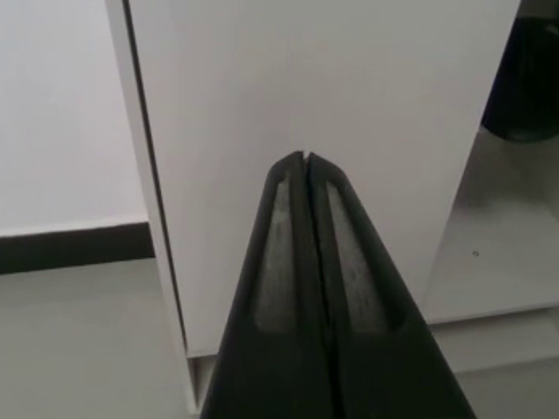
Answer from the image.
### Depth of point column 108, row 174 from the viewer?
77.9 centimeters

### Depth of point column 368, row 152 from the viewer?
41.5 centimeters

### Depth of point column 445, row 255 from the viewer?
72.0 centimeters

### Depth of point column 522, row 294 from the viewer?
68.9 centimeters

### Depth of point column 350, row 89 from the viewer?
37.1 centimeters

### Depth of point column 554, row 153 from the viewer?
76.2 centimeters

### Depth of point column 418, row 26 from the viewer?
34.9 centimeters

